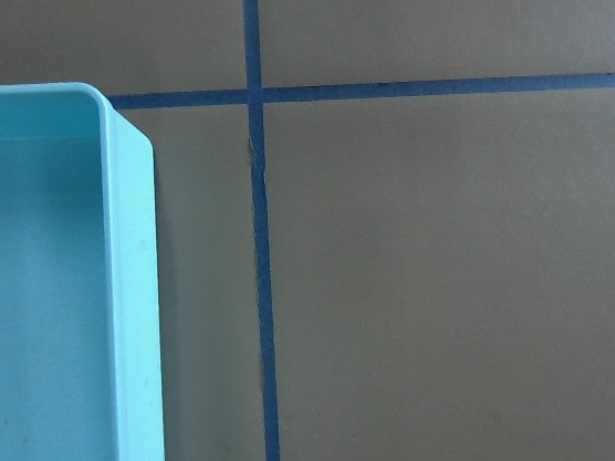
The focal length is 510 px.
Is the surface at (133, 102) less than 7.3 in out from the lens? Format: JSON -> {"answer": false}
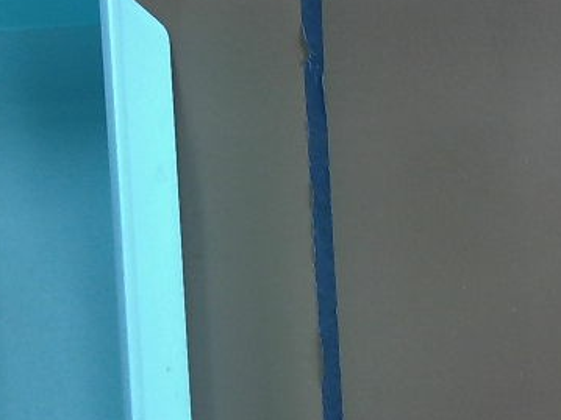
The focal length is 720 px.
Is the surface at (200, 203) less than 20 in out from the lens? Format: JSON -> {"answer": true}
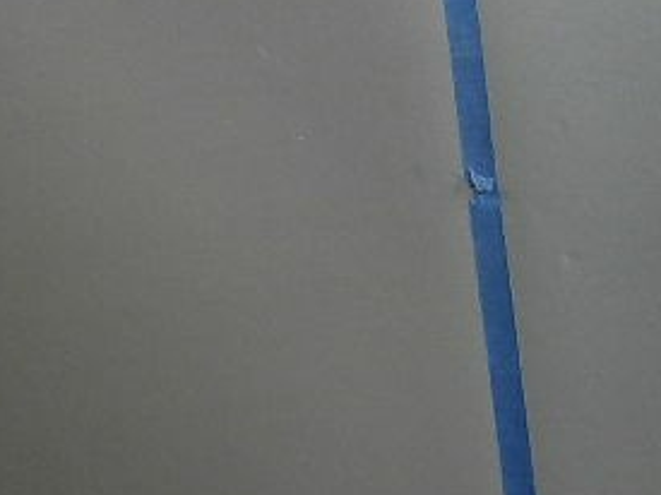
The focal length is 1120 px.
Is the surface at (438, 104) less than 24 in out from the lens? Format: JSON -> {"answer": true}
